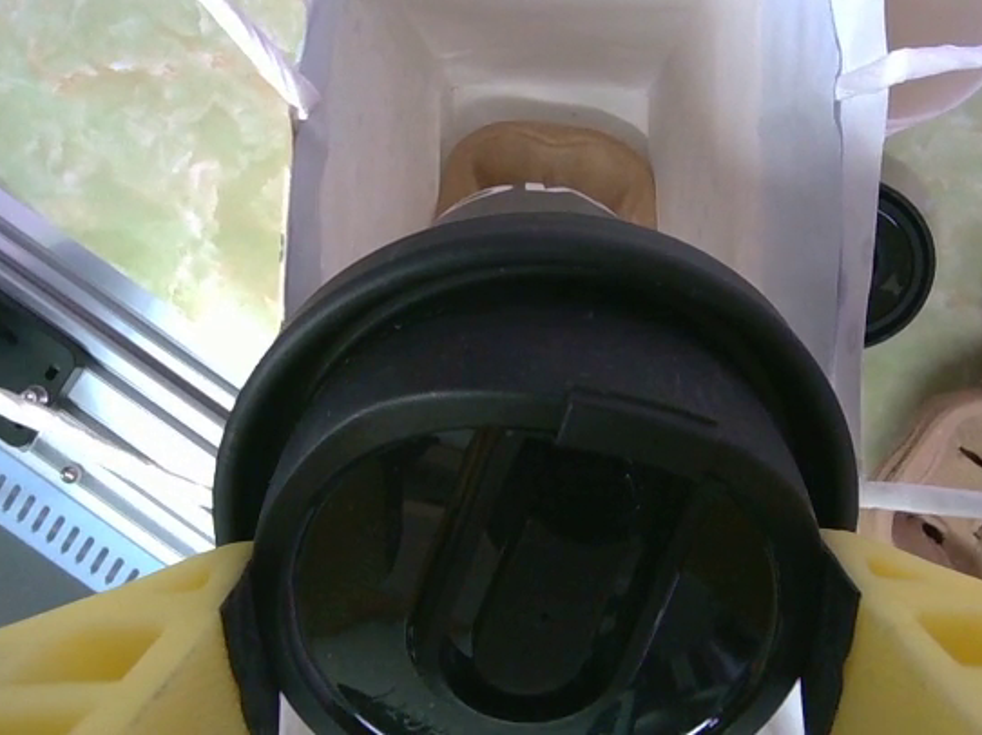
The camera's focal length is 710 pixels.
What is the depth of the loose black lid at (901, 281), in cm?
35.0
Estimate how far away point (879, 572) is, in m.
0.08
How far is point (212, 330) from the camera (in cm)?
41.4
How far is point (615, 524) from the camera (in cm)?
8.2
